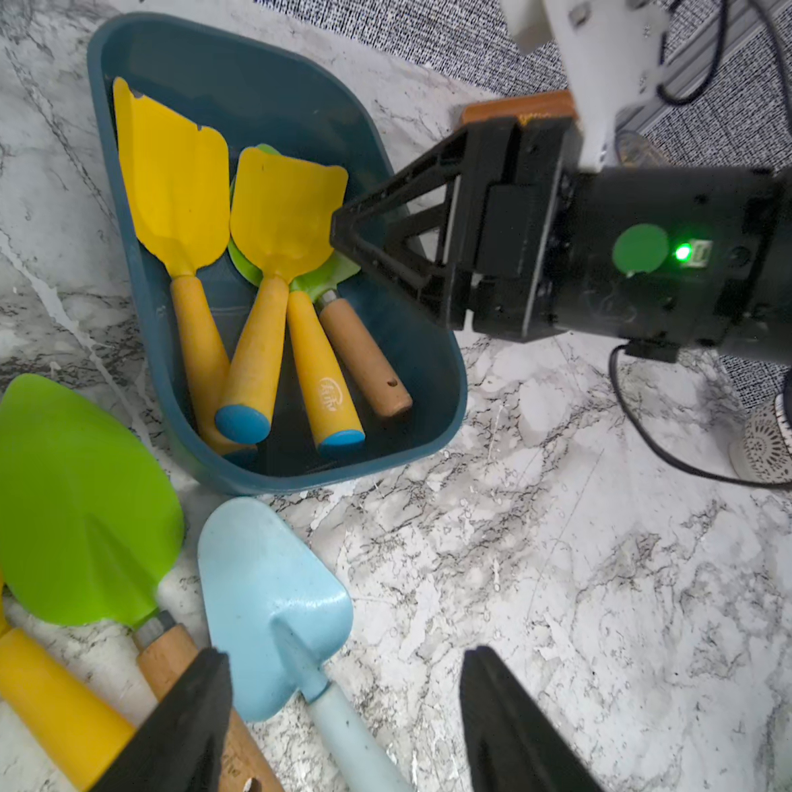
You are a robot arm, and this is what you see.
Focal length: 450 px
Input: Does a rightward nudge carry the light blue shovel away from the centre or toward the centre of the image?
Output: toward the centre
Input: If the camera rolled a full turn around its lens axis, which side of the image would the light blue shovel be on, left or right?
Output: left
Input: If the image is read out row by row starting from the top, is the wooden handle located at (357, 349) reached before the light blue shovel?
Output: yes
